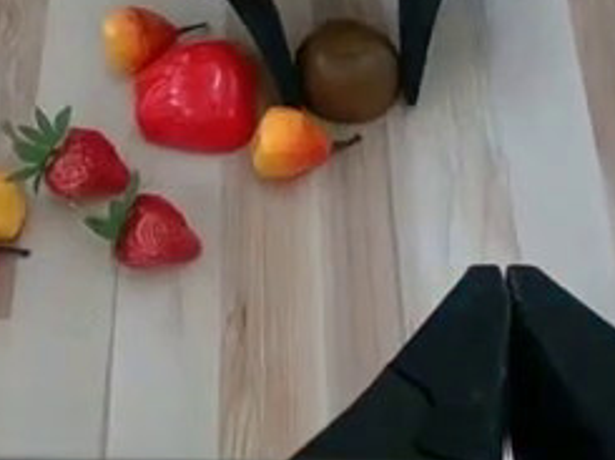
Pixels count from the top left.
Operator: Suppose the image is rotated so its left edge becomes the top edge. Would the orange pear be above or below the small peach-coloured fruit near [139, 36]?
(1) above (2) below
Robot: 2
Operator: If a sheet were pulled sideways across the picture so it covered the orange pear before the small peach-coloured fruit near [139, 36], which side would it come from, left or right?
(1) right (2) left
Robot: 1
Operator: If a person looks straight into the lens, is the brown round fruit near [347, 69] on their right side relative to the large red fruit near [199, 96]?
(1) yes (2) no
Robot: 2
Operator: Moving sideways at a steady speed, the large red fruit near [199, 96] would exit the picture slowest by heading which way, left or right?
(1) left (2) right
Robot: 2
